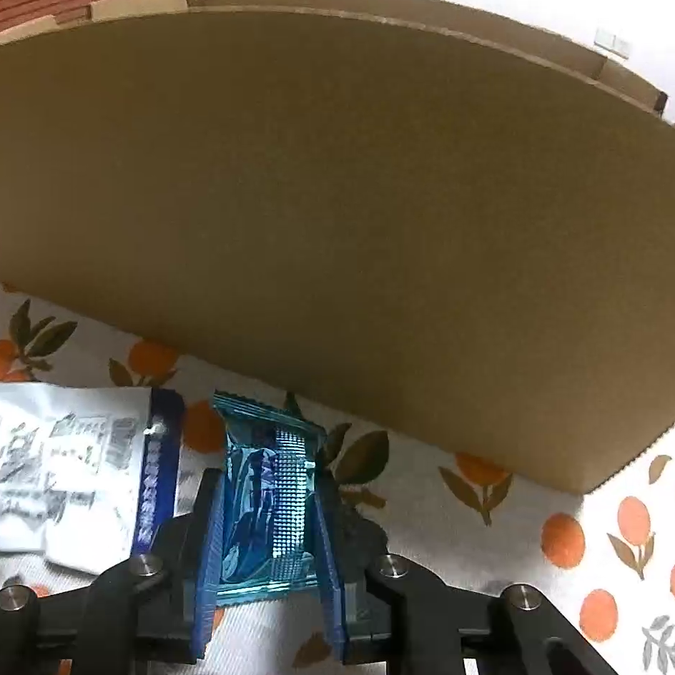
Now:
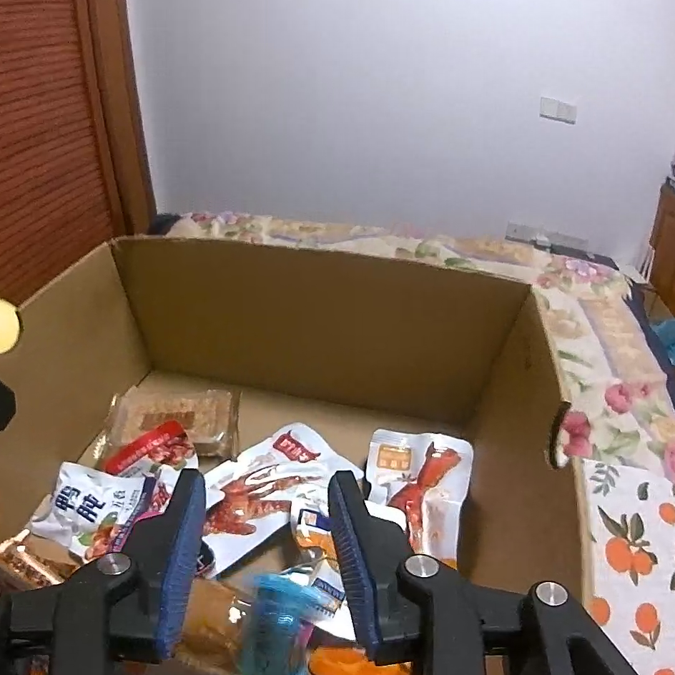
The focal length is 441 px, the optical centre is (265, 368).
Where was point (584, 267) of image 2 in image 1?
hidden
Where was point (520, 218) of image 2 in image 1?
hidden
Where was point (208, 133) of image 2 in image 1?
hidden
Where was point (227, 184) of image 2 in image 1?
hidden
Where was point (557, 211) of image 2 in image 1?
hidden
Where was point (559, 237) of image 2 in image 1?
hidden
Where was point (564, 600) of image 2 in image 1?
on the gripper
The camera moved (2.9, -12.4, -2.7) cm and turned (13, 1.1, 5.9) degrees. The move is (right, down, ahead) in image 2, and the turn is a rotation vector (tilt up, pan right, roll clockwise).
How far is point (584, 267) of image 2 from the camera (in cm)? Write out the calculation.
In image 1: hidden, so can't triangulate
Estimated depth ≈ 104.4 cm
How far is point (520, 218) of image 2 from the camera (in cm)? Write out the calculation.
In image 1: hidden, so can't triangulate
Estimated depth ≈ 170.1 cm
